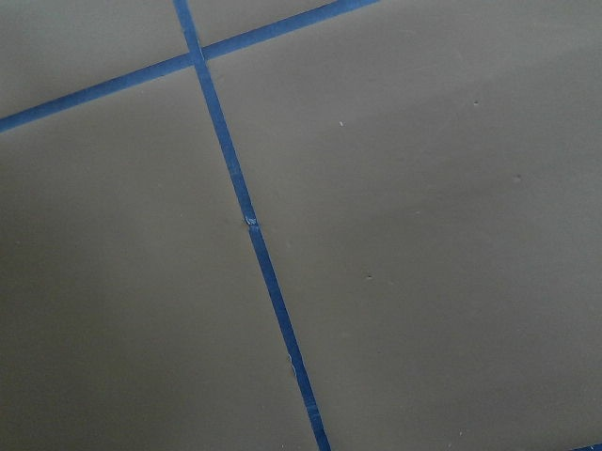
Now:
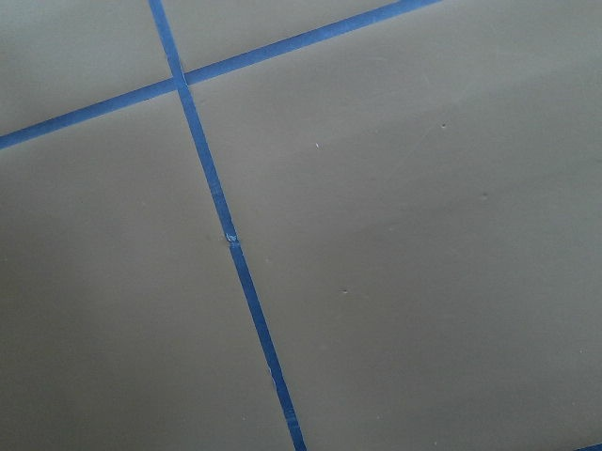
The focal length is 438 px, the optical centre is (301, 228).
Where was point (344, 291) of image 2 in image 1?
[368, 277]
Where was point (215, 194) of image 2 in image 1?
[234, 176]
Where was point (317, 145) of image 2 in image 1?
[341, 123]
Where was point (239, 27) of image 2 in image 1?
out of view
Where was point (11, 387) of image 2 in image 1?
[26, 373]
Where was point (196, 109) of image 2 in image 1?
[213, 86]
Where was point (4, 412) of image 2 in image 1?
[18, 399]
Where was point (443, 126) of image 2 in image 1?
[475, 103]
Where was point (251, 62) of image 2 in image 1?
[272, 35]
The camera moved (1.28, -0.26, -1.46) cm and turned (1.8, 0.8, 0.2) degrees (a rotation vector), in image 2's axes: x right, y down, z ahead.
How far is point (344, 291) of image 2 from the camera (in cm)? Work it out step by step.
In image 1: (368, 277)
Lens distortion: small
Corrected for the turn = (368, 277) rotated by (-1.8, -0.8, -0.2) degrees = (362, 291)
Parallax in x = 362 - 344 = 18 px
Pixels from centre = 362 - 301 = 61 px
Depth = (focal length × move right - pixels from centre × move ahead) / parallax = (438 × 1.28 - 61 × (-1.46)) / 18 = (560.64 - (-89.06)) / 18 = 649.7 / 18 = 36.1 cm
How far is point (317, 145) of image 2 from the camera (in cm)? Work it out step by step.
In image 1: (341, 123)
Lens distortion: small
Corrected for the turn = (341, 123) rotated by (-1.8, -0.8, -0.2) degrees = (334, 137)
Parallax in x = 334 - 317 = 17 px
Pixels from centre = 334 - 301 = 33 px
Depth = (focal length × move right - pixels from centre × move ahead) / parallax = (438 × 1.28 - 33 × (-1.46)) / 17 = (560.64 - (-48.18)) / 17 = 608.82 / 17 = 35.8 cm
